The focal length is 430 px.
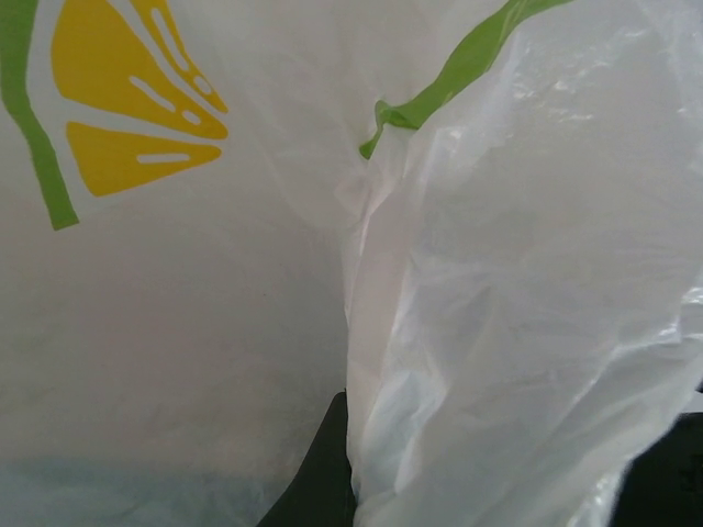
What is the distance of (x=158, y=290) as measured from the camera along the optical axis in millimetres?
180
